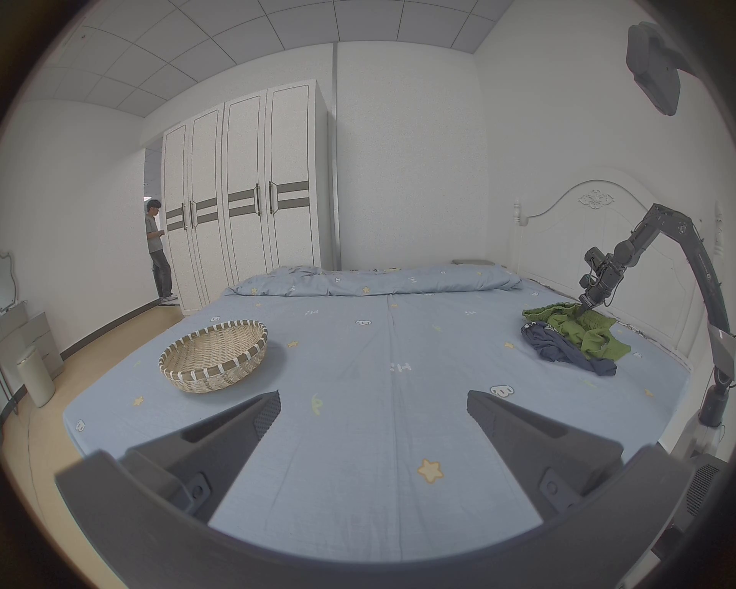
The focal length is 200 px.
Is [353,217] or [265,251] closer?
[265,251]

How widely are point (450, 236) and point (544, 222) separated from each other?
3.098 ft

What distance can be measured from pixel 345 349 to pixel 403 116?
2.147m

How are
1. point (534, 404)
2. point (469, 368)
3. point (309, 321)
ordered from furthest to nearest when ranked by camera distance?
point (309, 321) > point (469, 368) > point (534, 404)

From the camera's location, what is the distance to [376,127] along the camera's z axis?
1.542 m

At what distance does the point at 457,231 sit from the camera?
185.1 cm

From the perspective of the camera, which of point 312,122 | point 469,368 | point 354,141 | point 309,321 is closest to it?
point 469,368

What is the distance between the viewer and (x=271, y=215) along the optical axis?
132.4 centimetres

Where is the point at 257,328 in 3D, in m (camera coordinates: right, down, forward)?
(-0.299, 0.090, 0.492)

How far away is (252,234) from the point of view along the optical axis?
4.477 feet

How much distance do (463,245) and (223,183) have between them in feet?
7.397

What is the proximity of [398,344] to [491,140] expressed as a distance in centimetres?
218.5

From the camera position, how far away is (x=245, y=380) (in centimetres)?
37.9

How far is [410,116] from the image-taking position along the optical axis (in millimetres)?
1495

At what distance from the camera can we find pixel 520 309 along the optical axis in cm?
71.2

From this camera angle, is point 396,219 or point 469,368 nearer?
point 469,368

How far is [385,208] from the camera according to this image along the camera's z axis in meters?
1.801

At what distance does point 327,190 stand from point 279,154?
1.725 ft

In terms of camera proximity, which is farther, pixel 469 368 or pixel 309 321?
pixel 309 321

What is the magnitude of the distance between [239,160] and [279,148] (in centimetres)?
34.1

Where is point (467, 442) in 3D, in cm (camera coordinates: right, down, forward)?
(15.5, 22.9, 24.4)

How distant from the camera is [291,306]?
2.699 feet

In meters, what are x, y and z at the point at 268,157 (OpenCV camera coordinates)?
(-0.730, -1.009, 1.186)
